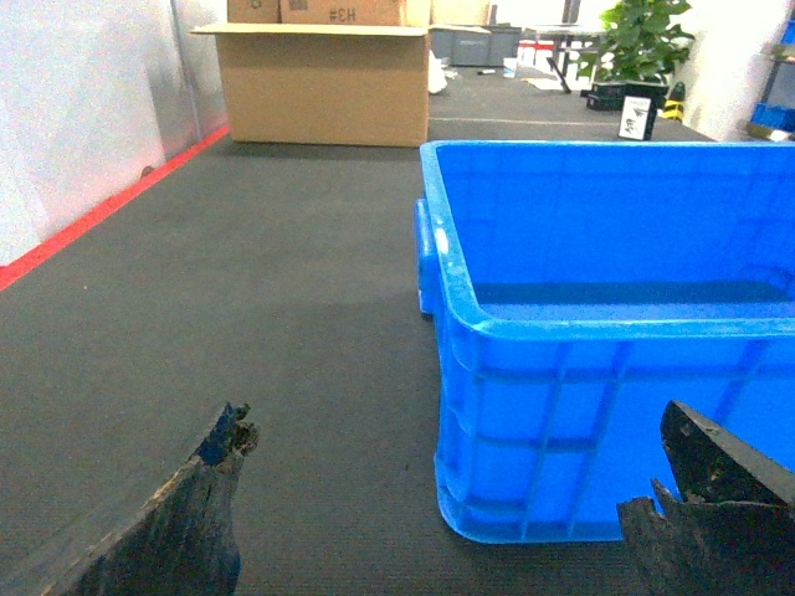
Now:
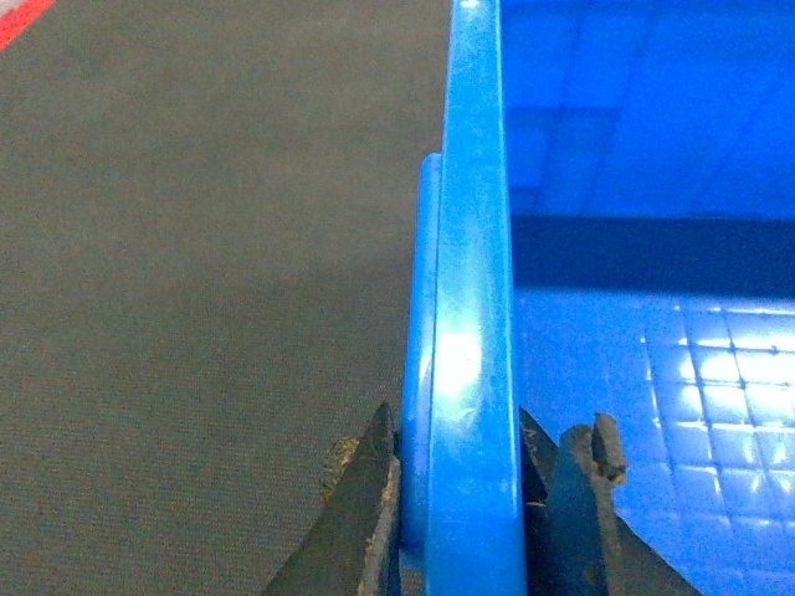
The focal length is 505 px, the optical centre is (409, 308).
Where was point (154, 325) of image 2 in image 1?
[244, 330]
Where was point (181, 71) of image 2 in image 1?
[235, 224]
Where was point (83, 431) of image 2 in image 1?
[210, 372]
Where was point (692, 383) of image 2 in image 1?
hidden
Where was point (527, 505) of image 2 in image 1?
on the gripper
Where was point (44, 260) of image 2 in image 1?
[164, 306]
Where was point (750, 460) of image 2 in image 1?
hidden
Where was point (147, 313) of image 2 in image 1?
[238, 325]
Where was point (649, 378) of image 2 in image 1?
hidden
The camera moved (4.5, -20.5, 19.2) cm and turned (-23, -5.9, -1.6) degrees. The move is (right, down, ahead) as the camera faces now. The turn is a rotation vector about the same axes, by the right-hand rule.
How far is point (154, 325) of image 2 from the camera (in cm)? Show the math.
In image 1: (244, 330)
Lens distortion: small
With the camera's turn undone = (244, 330) rotated by (23, 5.9, 1.6) degrees = (294, 117)
Disparity in y = 117 - 325 = -208 px
Pixels from centre = 117 - 308 = -191 px
Depth = (focal length * move down - pixels from centre * move ahead) / disparity = (505 * (-20.5) - (-191) * 19.2) / (-208) = (-10352.5 - (-3667.2)) / (-208) = -6685.3 / (-208) = 32.1 cm
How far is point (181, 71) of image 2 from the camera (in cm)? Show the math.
In image 1: (235, 224)
Lens distortion: small
With the camera's turn undone = (235, 224) rotated by (23, 5.9, 1.6) degrees = (274, -11)
Disparity in x = 274 - 181 = 93 px
Pixels from centre = 274 - 409 = -135 px
Depth = (focal length * move right - pixels from centre * move ahead) / disparity = (505 * 4.5 - (-135) * 19.2) / 93 = (2272.5 - (-2592)) / 93 = 4864.5 / 93 = 52.3 cm
